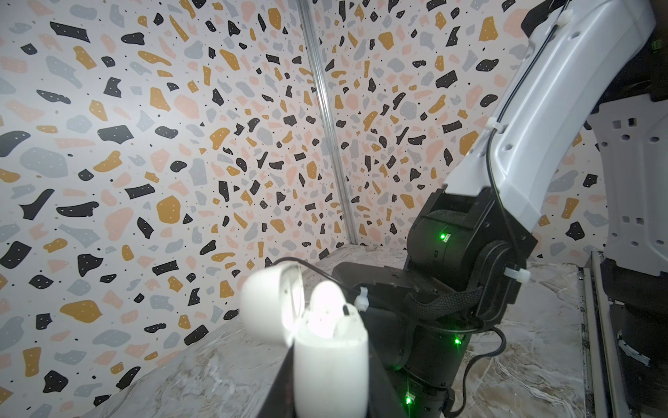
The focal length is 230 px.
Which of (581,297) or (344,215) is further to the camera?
(344,215)

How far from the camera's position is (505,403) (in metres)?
0.314

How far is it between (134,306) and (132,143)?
0.356m

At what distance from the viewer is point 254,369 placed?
0.478m

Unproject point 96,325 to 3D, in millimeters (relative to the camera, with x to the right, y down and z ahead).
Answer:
(-505, 210, 506)

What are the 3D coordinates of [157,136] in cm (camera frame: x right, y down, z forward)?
(-42.2, -19.2, 57.4)

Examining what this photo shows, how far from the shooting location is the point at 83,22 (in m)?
0.482

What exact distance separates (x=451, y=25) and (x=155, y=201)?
0.878 meters

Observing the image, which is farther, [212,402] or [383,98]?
[383,98]

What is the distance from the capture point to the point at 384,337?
6.53 inches

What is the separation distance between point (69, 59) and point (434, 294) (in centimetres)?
75.5

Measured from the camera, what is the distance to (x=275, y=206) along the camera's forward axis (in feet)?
2.675

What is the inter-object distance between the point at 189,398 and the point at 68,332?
0.941ft

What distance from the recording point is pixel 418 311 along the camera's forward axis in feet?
0.555

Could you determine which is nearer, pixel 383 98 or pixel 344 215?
pixel 383 98

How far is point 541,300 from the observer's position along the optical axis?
1.533 ft

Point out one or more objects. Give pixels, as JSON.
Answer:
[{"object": "white charging case", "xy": [331, 362]}]

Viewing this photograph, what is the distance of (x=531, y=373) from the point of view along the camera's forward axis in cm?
34.3
